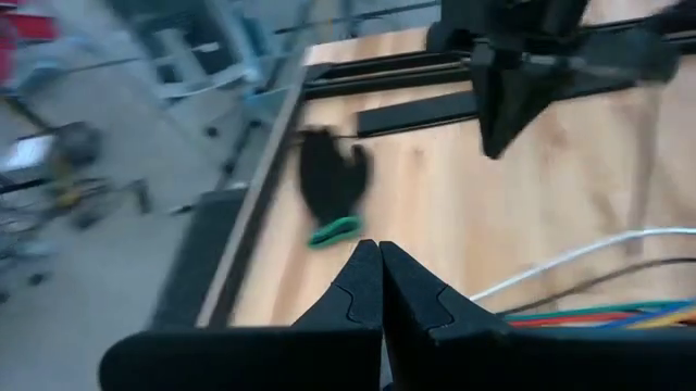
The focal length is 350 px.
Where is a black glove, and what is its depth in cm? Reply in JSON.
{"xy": [334, 176], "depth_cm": 50.4}
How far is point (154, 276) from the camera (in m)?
1.62
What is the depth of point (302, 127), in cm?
60.4
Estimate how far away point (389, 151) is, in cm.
52.3
